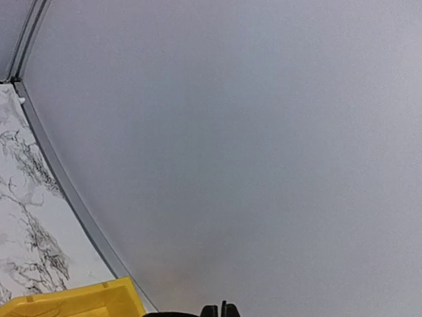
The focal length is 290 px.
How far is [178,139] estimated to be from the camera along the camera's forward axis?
32.8cm

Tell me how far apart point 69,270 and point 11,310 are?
0.451 ft

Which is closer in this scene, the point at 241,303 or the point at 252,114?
the point at 252,114

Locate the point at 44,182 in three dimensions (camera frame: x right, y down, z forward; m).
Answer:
(-0.271, 0.036, 0.413)

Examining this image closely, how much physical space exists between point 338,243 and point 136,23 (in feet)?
1.172

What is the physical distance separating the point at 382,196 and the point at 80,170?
16.93 inches

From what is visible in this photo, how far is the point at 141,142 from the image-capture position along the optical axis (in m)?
0.359

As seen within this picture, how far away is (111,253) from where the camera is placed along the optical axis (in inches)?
16.05

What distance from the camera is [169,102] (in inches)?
12.99

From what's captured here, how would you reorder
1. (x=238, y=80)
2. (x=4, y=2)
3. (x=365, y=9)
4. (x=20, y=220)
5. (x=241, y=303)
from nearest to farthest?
(x=365, y=9) → (x=238, y=80) → (x=241, y=303) → (x=20, y=220) → (x=4, y=2)

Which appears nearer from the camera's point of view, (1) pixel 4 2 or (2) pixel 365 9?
(2) pixel 365 9

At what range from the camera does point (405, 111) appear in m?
0.204

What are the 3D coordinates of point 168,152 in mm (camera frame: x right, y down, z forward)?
(-50, -7, 338)

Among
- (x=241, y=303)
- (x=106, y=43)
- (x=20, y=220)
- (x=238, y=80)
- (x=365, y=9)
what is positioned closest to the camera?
(x=365, y=9)

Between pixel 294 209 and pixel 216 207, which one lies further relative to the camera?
pixel 216 207

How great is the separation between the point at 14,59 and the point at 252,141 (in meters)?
0.588

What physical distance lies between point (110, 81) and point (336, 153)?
309 mm

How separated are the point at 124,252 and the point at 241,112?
0.275m

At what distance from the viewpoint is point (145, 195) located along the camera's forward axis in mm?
366

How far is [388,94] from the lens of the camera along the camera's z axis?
0.210m

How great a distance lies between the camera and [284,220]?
27.1cm

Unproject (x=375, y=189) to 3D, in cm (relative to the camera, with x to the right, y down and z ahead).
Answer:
(14.5, 2.6, 22.4)

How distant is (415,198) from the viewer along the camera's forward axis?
0.673ft
